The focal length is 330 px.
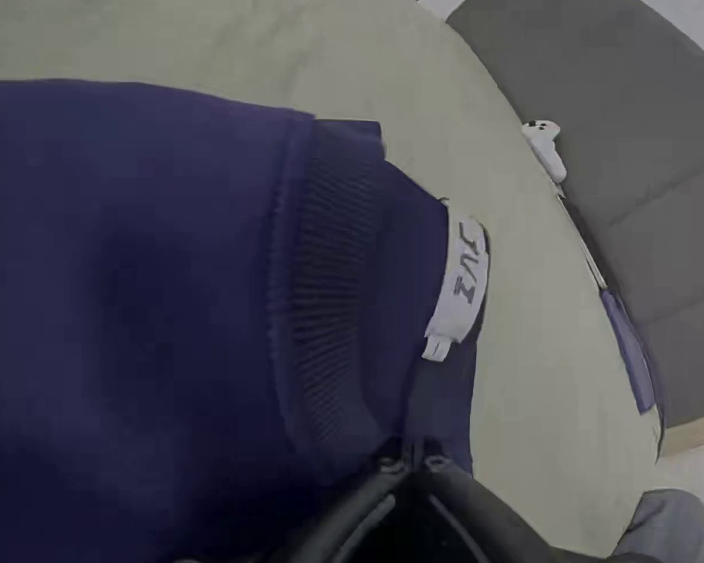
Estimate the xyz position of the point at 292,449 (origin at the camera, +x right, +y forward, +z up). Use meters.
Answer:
(-0.019, 0.088, -0.049)

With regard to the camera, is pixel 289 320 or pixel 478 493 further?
pixel 289 320

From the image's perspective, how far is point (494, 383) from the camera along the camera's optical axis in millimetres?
140

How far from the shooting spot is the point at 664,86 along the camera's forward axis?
285 millimetres

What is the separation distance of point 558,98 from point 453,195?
480 mm

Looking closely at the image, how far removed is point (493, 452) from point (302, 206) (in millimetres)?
124

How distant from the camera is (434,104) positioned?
0.880 feet

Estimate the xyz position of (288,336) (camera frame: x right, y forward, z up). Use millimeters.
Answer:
(-17, 87, -15)

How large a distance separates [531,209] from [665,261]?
24.6 centimetres

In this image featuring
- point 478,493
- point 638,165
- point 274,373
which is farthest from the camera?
point 638,165

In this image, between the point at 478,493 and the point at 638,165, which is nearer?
the point at 478,493

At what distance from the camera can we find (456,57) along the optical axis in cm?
46.1

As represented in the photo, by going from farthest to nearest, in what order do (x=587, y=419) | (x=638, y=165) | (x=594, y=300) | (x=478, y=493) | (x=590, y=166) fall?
1. (x=590, y=166)
2. (x=638, y=165)
3. (x=594, y=300)
4. (x=587, y=419)
5. (x=478, y=493)

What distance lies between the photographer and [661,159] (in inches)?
11.97

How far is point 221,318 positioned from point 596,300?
37.9 cm

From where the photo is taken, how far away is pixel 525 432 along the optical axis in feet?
0.45

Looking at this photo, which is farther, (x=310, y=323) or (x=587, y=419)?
(x=587, y=419)

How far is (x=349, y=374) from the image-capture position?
0.10 m

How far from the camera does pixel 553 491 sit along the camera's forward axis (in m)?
0.13

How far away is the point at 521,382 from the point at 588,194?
42.3 centimetres

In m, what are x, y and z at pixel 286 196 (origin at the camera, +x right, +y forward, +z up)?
(-0.018, 0.088, 0.023)

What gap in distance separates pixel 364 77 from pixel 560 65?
1.678 feet

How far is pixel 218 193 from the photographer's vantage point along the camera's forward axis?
82mm
